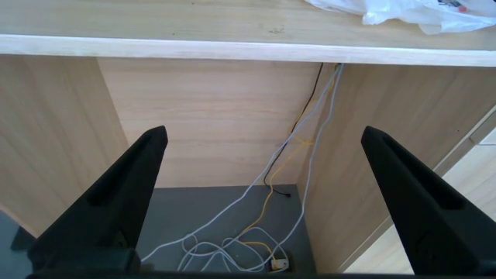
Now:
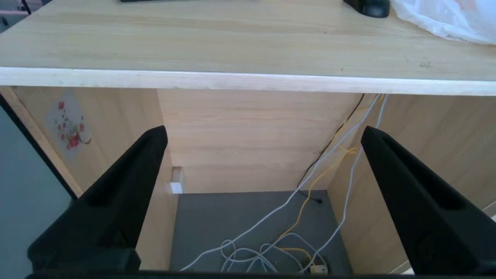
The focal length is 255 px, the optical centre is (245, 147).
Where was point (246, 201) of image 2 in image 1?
[212, 194]
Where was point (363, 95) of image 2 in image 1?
[315, 85]
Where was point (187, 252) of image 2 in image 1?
[148, 244]
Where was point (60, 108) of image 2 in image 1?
out of view
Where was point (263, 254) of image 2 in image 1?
[225, 248]
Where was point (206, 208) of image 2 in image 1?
[171, 202]
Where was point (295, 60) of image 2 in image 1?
[129, 25]
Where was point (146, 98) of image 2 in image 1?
[83, 85]
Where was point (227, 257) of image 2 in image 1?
[187, 251]
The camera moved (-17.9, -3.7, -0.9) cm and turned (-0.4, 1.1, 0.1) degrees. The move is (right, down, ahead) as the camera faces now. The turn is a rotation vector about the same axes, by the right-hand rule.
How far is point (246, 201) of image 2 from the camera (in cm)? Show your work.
In image 1: (212, 194)
Lens distortion: small
Without the rotation = (212, 194) rotated by (0.4, -1.1, -0.1) degrees = (207, 192)
Shift in x = 207 - 246 = -39 px
Pixels from centre = 207 - 245 = -38 px
Depth = (focal length × move right - pixels from centre × move ahead) / shift = (255 × (-17.9) - (-38) × (-0.9)) / (-39) = (-4564.5 - 34.2) / (-39) = -4598.7 / (-39) = 117.9 cm
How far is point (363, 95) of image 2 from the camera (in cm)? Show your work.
In image 1: (315, 85)
Lens distortion: small
Without the rotation = (315, 85) rotated by (0.4, -1.1, -0.1) degrees = (310, 83)
Shift in x = 310 - 363 = -53 px
Pixels from centre = 310 - 245 = 65 px
Depth = (focal length × move right - pixels from centre × move ahead) / shift = (255 × (-17.9) - 65 × (-0.9)) / (-53) = (-4564.5 - (-58.5)) / (-53) = -4506 / (-53) = 85.0 cm
